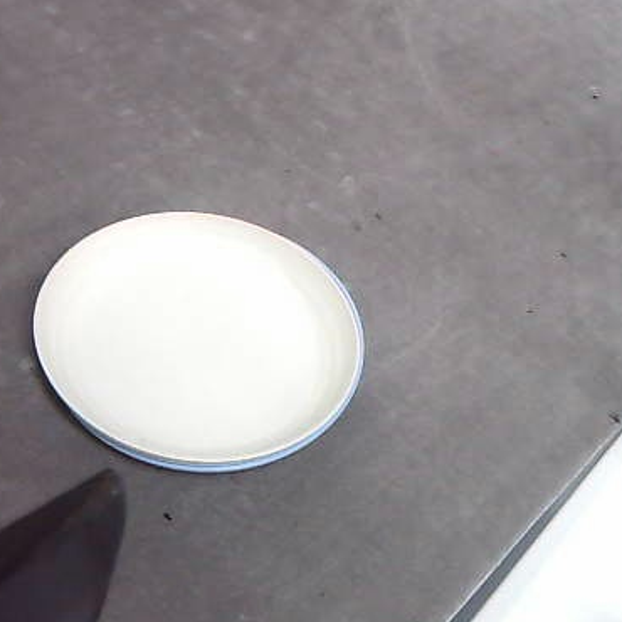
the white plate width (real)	21.0 centimetres
